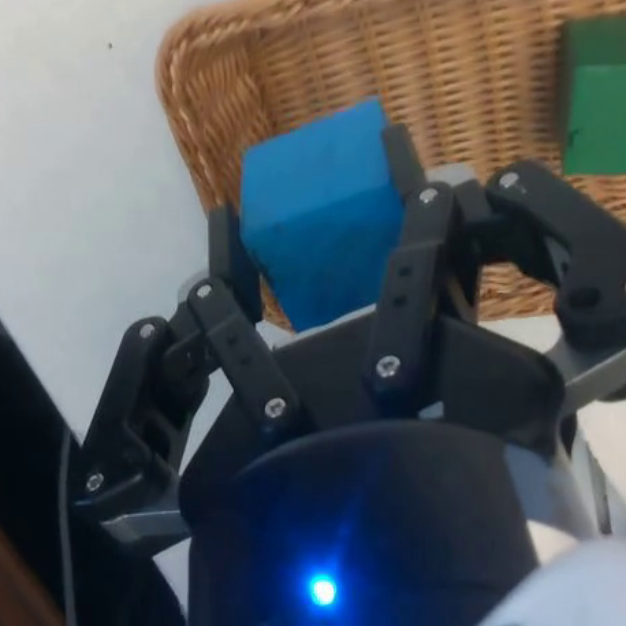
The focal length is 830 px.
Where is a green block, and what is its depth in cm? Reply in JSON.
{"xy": [602, 45], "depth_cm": 34.1}
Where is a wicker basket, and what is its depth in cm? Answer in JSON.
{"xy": [455, 45], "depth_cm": 38.8}
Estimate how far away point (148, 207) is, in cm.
50.9
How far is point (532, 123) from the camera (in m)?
0.403
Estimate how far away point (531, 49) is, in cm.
38.2
